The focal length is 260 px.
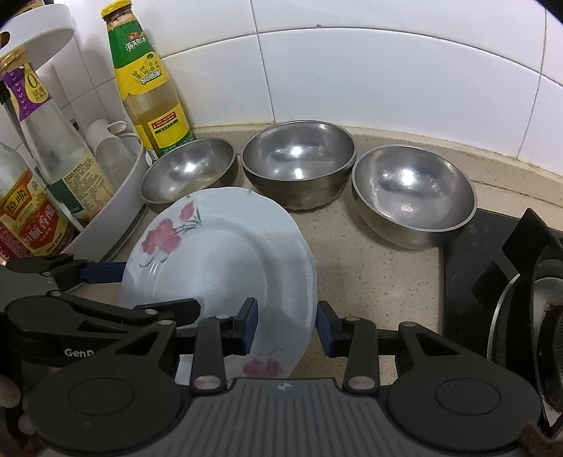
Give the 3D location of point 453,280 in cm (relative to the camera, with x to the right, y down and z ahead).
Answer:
(14.8, 3.1, 19.3)

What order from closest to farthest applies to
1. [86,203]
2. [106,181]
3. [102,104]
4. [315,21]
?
[315,21], [86,203], [106,181], [102,104]

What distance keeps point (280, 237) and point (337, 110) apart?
8.22 inches

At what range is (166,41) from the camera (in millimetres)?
244

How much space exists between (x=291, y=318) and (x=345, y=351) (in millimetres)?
50

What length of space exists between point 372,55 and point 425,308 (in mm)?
255

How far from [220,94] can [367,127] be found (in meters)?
0.196

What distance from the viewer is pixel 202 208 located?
0.629 ft

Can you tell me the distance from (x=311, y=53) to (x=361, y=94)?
0.073 metres

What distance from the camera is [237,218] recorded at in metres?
0.178

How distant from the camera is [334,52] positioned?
8.77 inches

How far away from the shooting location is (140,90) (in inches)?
9.08

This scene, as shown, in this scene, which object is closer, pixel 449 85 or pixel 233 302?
pixel 233 302

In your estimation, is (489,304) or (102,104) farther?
(102,104)

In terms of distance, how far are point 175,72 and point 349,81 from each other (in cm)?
23.4

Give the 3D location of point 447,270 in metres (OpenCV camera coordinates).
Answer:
(0.146, 0.023, 0.200)

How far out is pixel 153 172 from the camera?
0.939ft

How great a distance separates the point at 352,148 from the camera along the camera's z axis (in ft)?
0.775

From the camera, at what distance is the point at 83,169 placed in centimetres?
20.5

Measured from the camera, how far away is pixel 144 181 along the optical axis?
271 mm

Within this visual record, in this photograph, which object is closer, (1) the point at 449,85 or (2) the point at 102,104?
(1) the point at 449,85

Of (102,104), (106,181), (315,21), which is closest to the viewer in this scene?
(315,21)

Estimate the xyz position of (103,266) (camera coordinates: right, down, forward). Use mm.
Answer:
(-158, 20, 191)
